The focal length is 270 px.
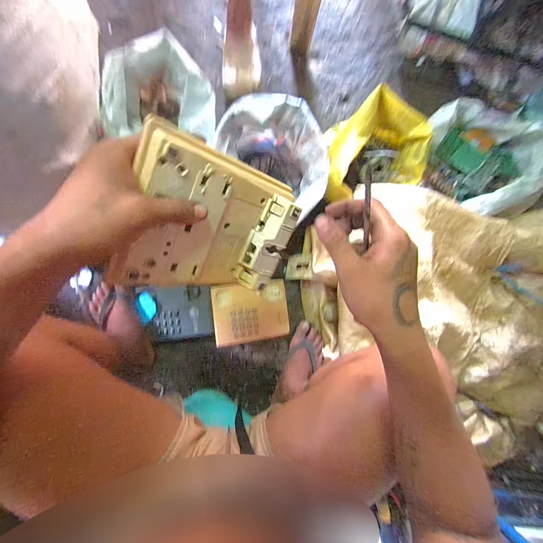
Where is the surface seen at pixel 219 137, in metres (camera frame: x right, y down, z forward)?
(-0.120, -0.306, 0.612)

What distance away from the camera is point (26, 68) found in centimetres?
44.3

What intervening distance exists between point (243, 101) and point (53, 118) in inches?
14.86

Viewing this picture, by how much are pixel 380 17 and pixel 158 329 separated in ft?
3.953

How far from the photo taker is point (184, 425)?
0.448m

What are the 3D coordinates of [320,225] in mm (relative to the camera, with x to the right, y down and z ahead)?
(45, -43, 247)

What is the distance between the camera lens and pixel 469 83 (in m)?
0.864

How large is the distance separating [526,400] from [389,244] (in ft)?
2.752

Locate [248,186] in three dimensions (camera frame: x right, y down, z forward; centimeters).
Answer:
(-2.4, -8.8, 27.7)

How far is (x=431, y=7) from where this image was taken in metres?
0.765

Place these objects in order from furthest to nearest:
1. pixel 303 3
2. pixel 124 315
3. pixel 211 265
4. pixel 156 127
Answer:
pixel 303 3 > pixel 124 315 > pixel 211 265 > pixel 156 127

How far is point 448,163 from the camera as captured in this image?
0.775 metres

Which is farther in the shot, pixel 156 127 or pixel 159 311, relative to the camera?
pixel 159 311

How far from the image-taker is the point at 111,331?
64.8cm

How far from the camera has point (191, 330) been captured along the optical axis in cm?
67.9

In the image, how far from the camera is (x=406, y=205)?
0.651 meters

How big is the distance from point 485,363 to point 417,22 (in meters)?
0.999

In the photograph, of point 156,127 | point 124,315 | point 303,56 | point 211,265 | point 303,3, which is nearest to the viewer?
point 156,127

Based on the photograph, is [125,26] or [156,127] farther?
[125,26]

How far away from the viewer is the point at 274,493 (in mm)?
410

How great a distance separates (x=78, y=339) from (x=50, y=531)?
21.0 centimetres

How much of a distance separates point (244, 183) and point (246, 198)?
0.67 inches

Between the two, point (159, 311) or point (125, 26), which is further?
point (125, 26)
